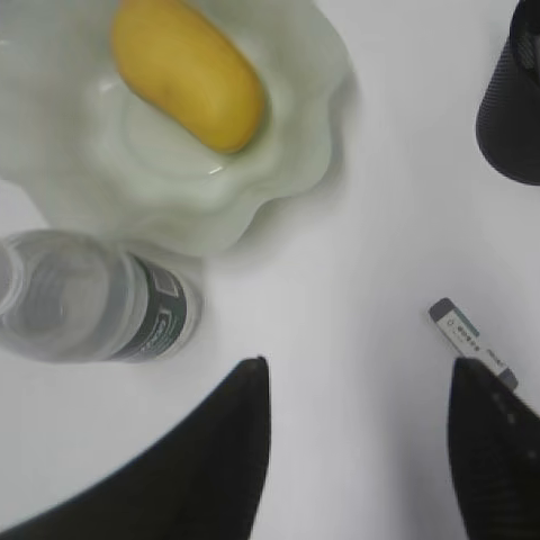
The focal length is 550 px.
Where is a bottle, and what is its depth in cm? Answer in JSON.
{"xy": [69, 297], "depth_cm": 22.4}
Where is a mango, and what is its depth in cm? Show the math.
Location: (177, 61)
Endpoints: (158, 107), (216, 28)
Size in the image = √((216 - 158)² + (107 - 28)²) = 98 px
Physical size ≈ 5.8 cm
Depth = focal length · physical size / size in the image = 550 · 5.8 / 98 = 32.6 cm
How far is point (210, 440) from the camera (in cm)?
8.4
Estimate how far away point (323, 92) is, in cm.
31.9
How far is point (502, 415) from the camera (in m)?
0.091
